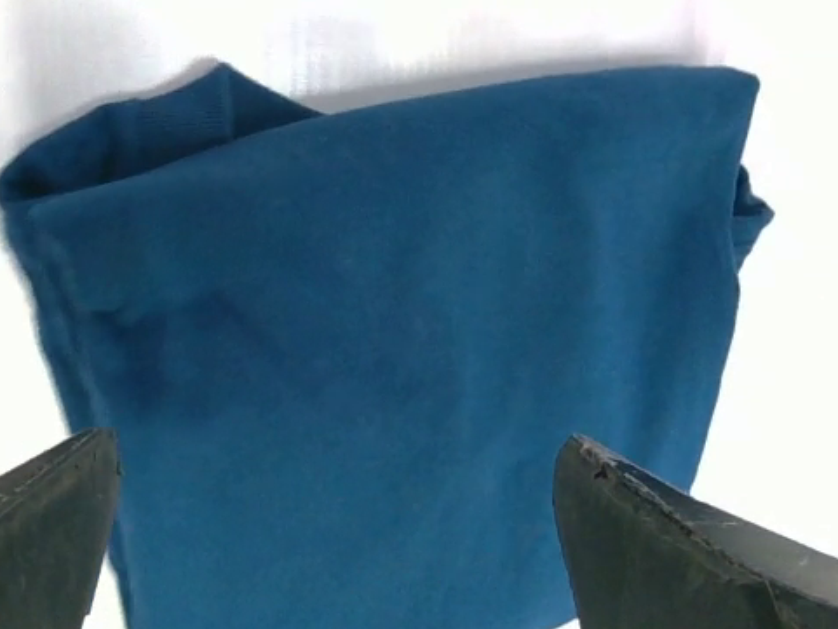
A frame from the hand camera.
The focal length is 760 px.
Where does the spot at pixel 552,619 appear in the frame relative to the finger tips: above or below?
below

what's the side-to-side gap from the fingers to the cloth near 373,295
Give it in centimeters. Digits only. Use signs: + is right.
1.2

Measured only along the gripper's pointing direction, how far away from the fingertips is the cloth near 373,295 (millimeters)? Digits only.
62

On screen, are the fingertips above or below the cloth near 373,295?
below

